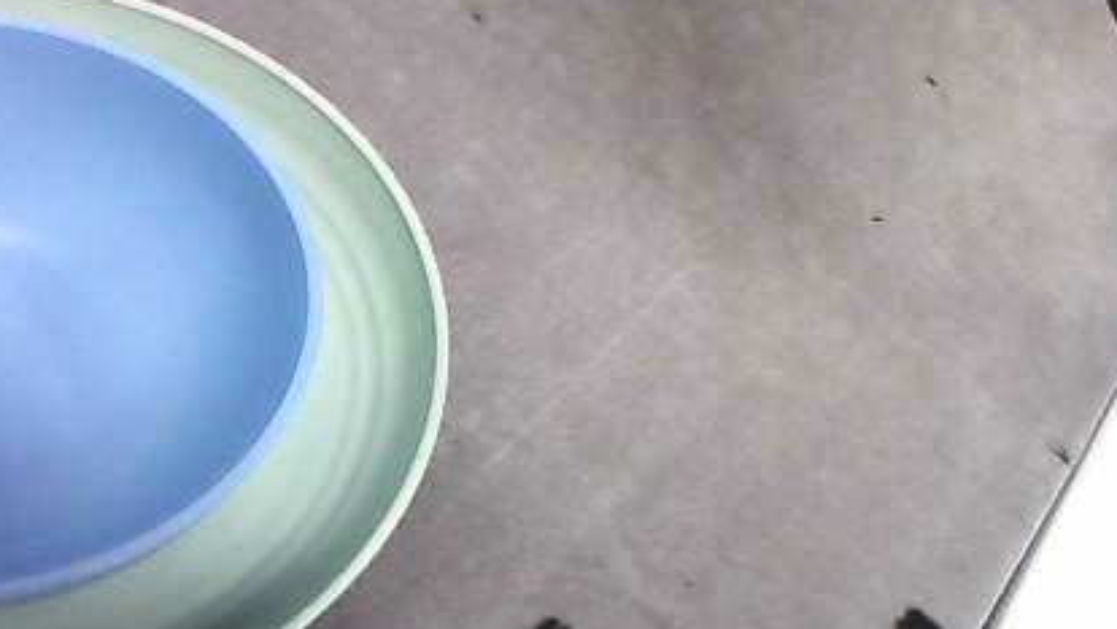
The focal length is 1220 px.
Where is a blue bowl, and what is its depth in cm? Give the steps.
Pixel: (84, 268)
Edges: (86, 44), (86, 579)
Size in pixels = 579 - 44 = 535 px
Actual size ~ 13.0 cm
Distance from the camera = focal length * actual size / size in pixels = 1220 * 13.0 / 535 = 29.6 cm
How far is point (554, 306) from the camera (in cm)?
37.3
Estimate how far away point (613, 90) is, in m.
0.42
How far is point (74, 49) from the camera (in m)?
0.30
